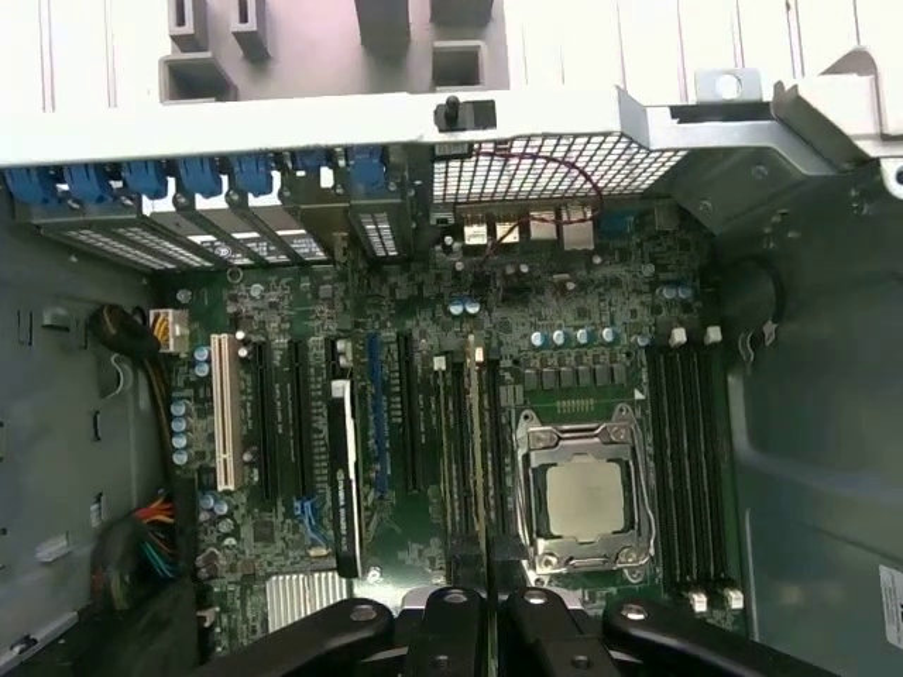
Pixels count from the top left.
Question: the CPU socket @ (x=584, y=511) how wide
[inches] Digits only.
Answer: 2.9

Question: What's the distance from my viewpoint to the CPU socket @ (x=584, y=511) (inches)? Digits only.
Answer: 12.3

